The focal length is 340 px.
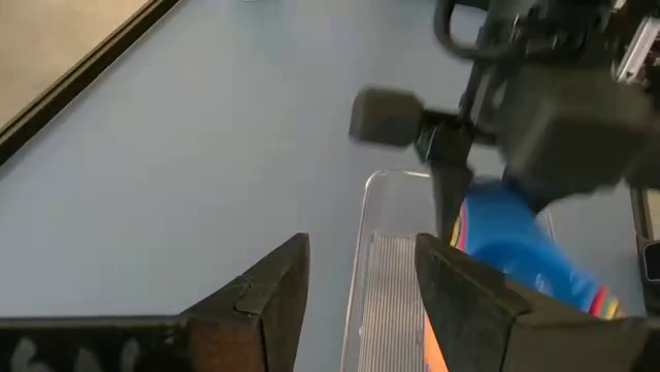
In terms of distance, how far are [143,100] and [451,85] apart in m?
0.454

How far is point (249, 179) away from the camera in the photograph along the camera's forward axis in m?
0.411

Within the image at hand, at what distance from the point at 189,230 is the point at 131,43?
340 mm

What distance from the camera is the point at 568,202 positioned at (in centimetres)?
43.1

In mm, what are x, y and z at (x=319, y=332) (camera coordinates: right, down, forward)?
(-14, 142, 332)

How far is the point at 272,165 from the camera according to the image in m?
0.423

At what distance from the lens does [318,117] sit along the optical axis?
0.468 metres

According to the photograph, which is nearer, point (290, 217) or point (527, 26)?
point (527, 26)

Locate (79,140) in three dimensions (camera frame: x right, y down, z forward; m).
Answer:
(-0.320, -0.062, 0.418)

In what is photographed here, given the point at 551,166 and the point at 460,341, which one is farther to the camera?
the point at 551,166

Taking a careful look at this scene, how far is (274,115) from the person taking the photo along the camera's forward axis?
46.4cm

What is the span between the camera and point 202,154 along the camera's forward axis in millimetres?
423

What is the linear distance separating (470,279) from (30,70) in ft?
7.275

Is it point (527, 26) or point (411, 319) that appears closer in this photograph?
point (527, 26)

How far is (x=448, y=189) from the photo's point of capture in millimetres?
223

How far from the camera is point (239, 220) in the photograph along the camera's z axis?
0.383 metres

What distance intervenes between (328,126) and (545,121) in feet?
1.111
